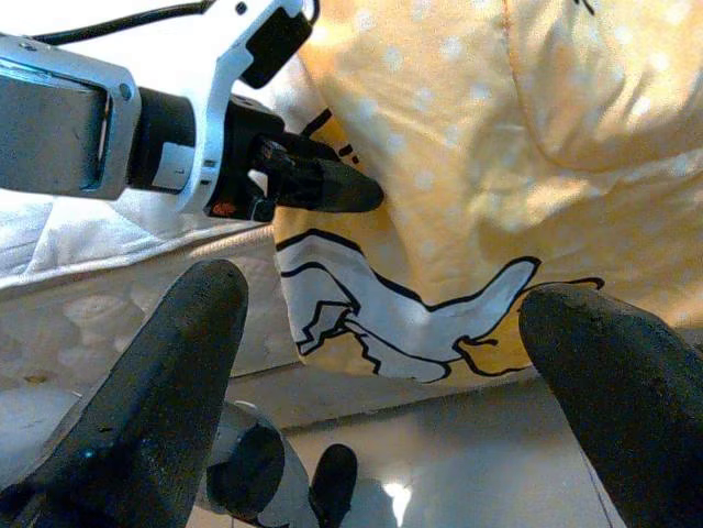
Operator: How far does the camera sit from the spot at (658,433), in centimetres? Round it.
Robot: Its depth is about 6 centimetres.
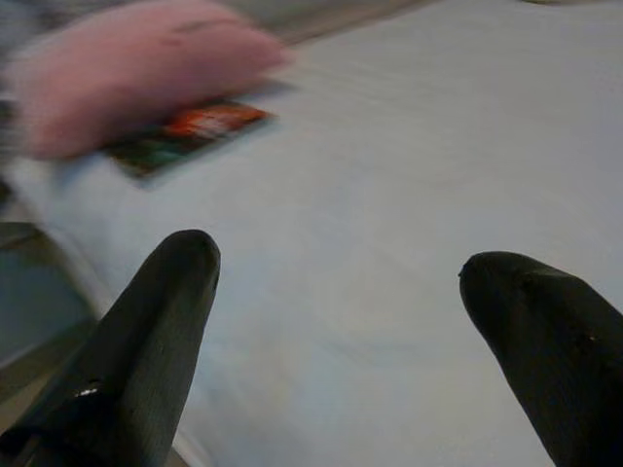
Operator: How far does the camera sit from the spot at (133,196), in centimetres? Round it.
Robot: Its depth is about 48 centimetres.
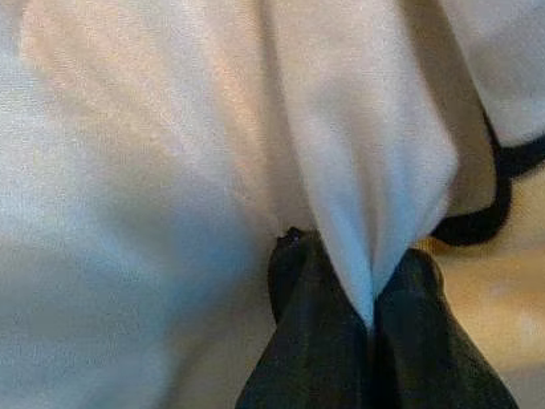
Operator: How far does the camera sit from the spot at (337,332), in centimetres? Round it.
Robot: Its depth is about 7 centimetres.
